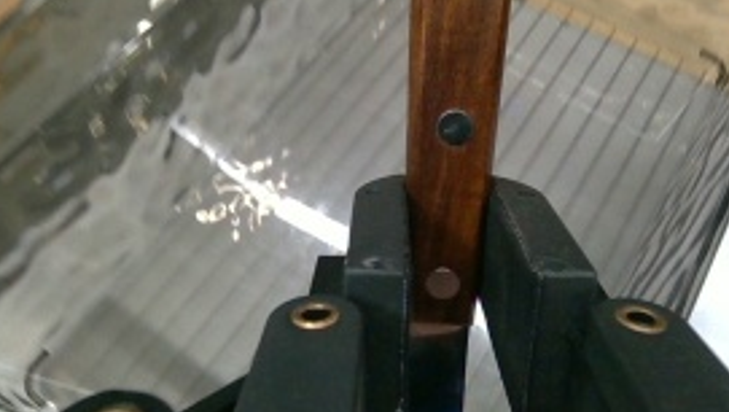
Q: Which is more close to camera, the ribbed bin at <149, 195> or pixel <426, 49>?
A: That would be pixel <426, 49>.
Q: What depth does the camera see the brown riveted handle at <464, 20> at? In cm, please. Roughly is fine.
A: Its depth is about 8 cm.
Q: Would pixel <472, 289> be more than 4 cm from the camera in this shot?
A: yes
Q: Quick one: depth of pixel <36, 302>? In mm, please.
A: Looks like 183 mm.
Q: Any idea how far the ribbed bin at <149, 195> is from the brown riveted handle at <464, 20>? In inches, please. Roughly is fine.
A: My estimate is 6 in.
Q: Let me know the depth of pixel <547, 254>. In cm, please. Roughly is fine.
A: I'd say 7 cm.
